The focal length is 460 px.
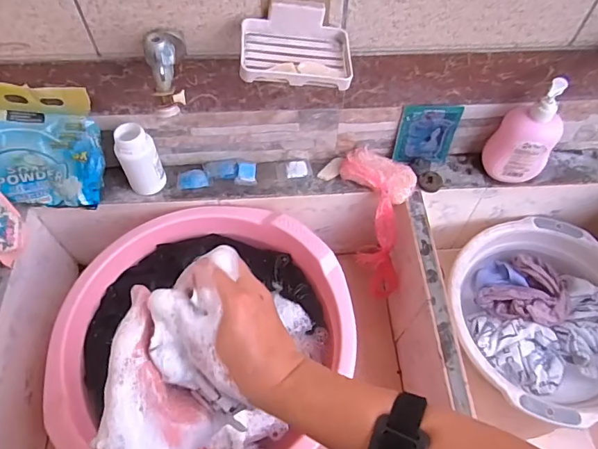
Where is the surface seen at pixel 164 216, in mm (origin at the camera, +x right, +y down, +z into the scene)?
(-213, -13, 733)

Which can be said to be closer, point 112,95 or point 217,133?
point 112,95

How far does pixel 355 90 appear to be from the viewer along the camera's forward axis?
0.65 meters

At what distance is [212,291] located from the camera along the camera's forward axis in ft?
1.15

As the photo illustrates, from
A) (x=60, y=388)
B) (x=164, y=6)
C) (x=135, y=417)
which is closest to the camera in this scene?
(x=135, y=417)

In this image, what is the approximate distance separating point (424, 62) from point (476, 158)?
227 millimetres

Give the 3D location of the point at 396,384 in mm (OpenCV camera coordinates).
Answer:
(167, 273, 790)

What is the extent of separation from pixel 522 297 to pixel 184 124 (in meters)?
0.61

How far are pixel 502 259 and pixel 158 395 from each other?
68.6cm

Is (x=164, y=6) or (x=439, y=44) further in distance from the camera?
(x=439, y=44)

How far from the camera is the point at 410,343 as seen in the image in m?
0.74

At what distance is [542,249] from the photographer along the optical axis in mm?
822

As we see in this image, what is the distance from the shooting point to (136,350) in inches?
14.03

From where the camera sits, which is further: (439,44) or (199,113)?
(199,113)

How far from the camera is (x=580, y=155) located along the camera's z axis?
0.80 metres

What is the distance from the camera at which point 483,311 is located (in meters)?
0.79

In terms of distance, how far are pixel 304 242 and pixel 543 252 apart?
0.45 m

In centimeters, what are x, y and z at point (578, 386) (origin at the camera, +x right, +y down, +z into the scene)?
(43.2, 25.1, 71.2)

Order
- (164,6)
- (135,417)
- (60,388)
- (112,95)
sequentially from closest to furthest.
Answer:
(135,417), (164,6), (60,388), (112,95)

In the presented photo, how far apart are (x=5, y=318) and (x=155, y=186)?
0.910 feet

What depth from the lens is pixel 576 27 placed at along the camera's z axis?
1.931 ft

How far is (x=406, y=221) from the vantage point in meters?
0.71

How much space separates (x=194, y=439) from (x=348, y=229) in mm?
514
